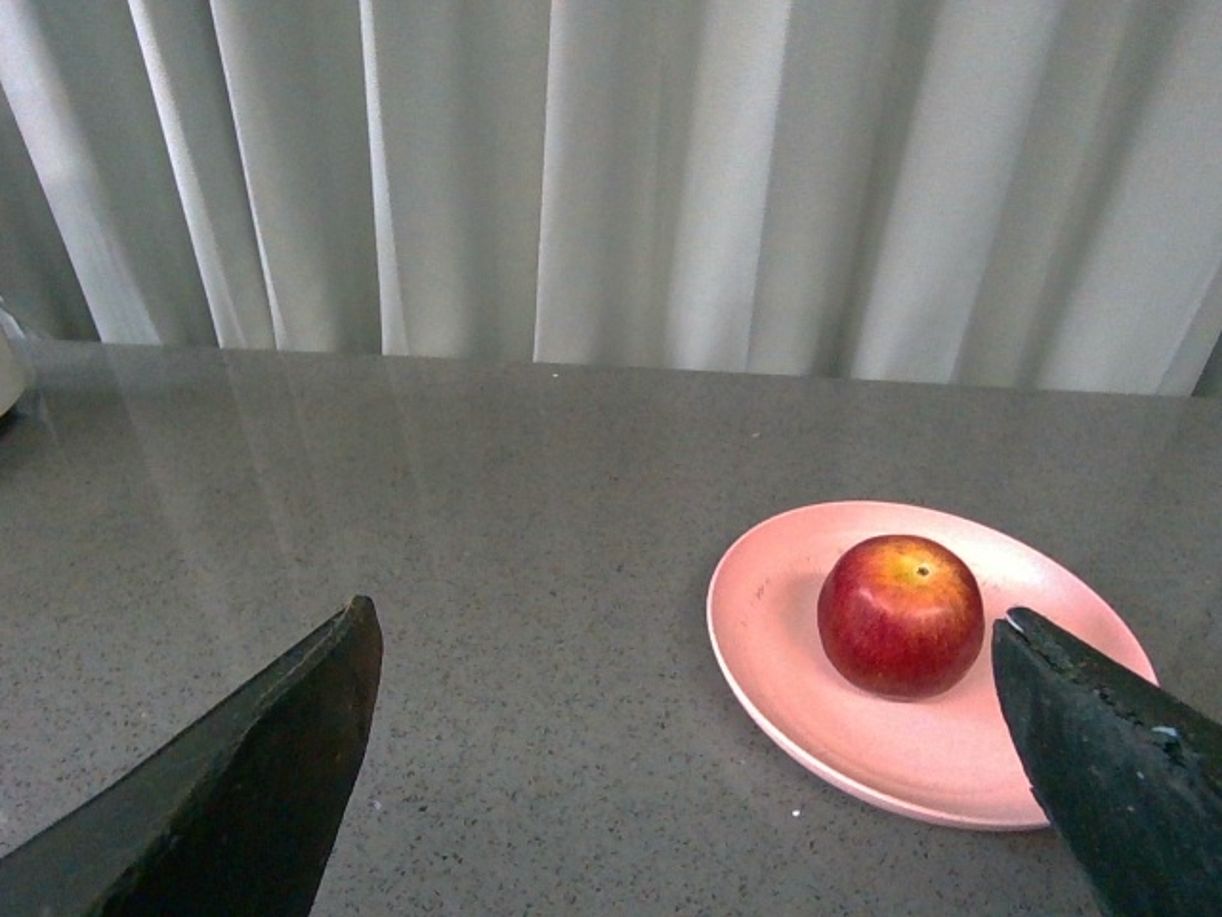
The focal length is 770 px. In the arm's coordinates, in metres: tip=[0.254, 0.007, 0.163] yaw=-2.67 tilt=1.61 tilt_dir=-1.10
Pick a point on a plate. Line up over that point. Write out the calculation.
Plate: pixel (871, 755)
Going straight down, the gripper lands: below the picture
Error right in the picture ≈ 0.121 m
Error up in the picture ≈ 0.174 m
Picture right, in the arm's axes = (cos(yaw), sin(yaw)) = (cos(-2.67), sin(-2.67)) = (-0.891, -0.454)
Picture up, in the arm's axes = (-sin(yaw), cos(yaw)) = (0.454, -0.891)
Move = error right × picture right + error up × picture up = 0.121 × (-0.891, -0.454) + 0.174 × (0.454, -0.891) = (-0.029, -0.210) m
Goal = tip + move = (0.254, 0.007) + (-0.029, -0.210) = (0.225, -0.203) m
Length of the move = √((-0.029)² + (-0.210)²) = 0.212 m
Lined up before moving (within 0.02 m)? 0.212 ≥ 0.02, so no
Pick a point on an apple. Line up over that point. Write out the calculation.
Apple: pixel (902, 606)
Going straight down, the gripper lands: below the picture
Error right in the picture ≈ 0.134 m
Error up in the picture ≈ 0.207 m
Picture right, in the arm's axes = (cos(yaw), sin(yaw)) = (cos(-2.67), sin(-2.67)) = (-0.891, -0.454)
Picture up, in the arm's axes = (-sin(yaw), cos(yaw)) = (0.454, -0.891)
Move = error right × picture right + error up × picture up = 0.134 × (-0.891, -0.454) + 0.207 × (0.454, -0.891) = (-0.025, -0.245) m
Goal = tip + move = (0.254, 0.007) + (-0.025, -0.245) = (0.229, -0.238) m
Length of the move = √((-0.025)² + (-0.245)²) = 0.246 m
Lined up before moving (within 0.02 m)? 0.246 ≥ 0.02, so no
